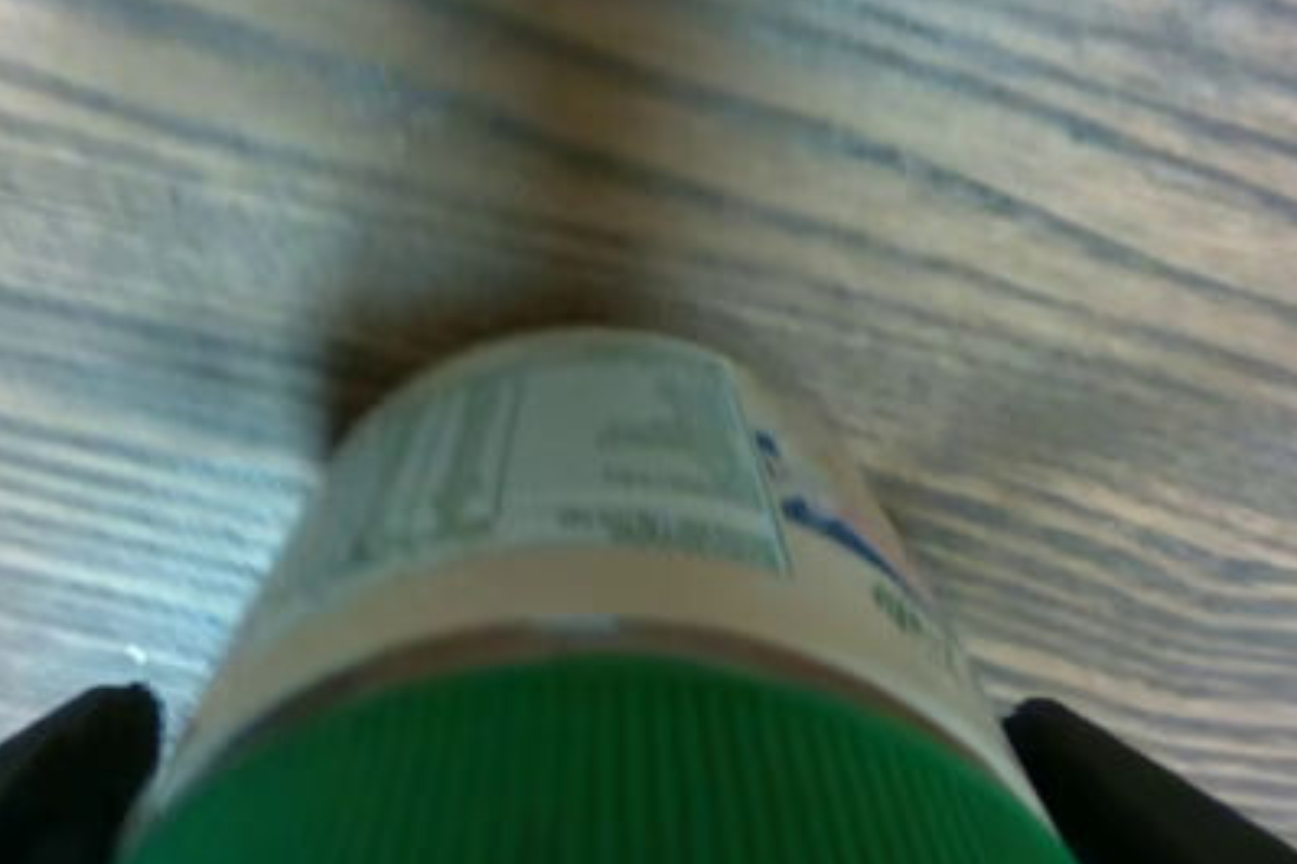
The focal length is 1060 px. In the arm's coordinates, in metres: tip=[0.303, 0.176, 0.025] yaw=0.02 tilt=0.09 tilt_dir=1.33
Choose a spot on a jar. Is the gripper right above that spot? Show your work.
Jar: at (565, 484)
Spot straight below the gripper: (577, 565)
Gap right in the picture ≈ -0.001 m
Gap up in the picture ≈ 0.031 m
Picture right, in the arm's axes = (cos(yaw), sin(yaw)) = (cos(0.02), sin(0.02)) = (1.000, 0.020)
Picture up, in the arm's axes = (-sin(yaw), cos(yaw)) = (-0.020, 1.000)
Move = gap right × picture right + gap up × picture up = -0.001 × (1.000, 0.020) + 0.031 × (-0.020, 1.000) = (-0.002, 0.031) m
New position = tip + move = (0.303, 0.176) + (-0.002, 0.031) = (0.301, 0.207) m
Distance to move = √((-0.002)² + 0.031²) = 0.031 m
Lined up (within 0.02 m)? 0.031 ≥ 0.02, so no
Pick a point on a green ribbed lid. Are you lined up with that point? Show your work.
Green ribbed lid: at (594, 790)
Spot straight below the gripper: (577, 565)
Gap right in the picture ≈ 0.000 m
Gap up in the picture ≈ 0.027 m (as if seen from straight overhead; perspective puts the point's pixel below the landing spot)
Picture right, in the arm's axes = (cos(yaw), sin(yaw)) = (cos(0.02), sin(0.02)) = (1.000, 0.020)
Picture up, in the arm's axes = (-sin(yaw), cos(yaw)) = (-0.020, 1.000)
Move = gap right × picture right + gap up × picture up = 0.000 × (1.000, 0.020) + 0.027 × (-0.020, 1.000) = (-0.001, 0.027) m
New position = tip + move = (0.303, 0.176) + (-0.001, 0.027) = (0.302, 0.203) m
Distance to move = √((-0.001)² + 0.027²) = 0.027 m
Lined up (within 0.02 m)? 0.027 ≥ 0.02, so no
